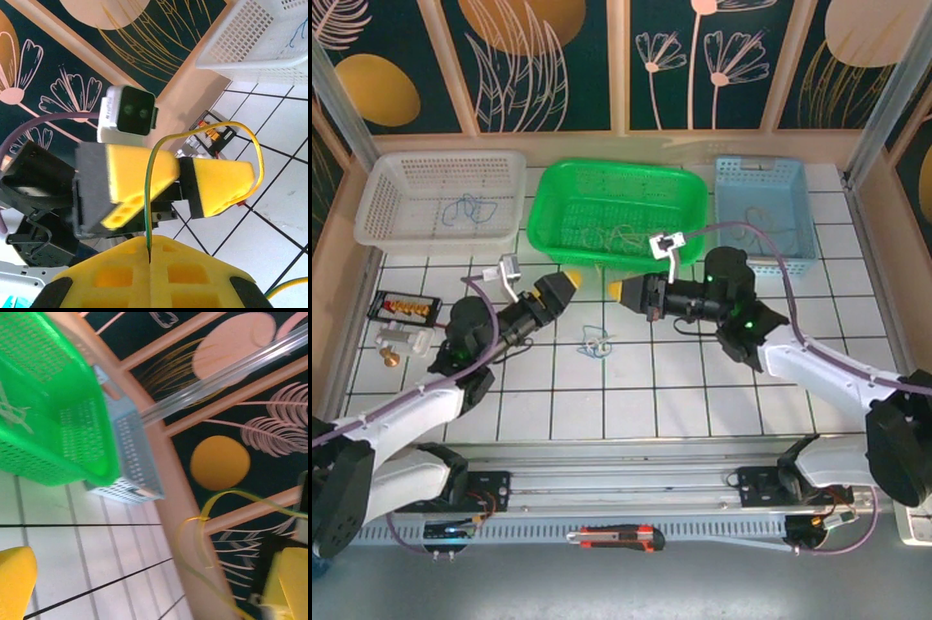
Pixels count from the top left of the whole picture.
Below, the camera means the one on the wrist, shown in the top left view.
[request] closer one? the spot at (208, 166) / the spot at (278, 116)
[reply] The spot at (208, 166), I think.
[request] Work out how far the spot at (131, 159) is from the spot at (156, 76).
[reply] About 58.3cm apart.
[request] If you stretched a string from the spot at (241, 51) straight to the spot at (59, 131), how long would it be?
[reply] Close to 50.3cm.
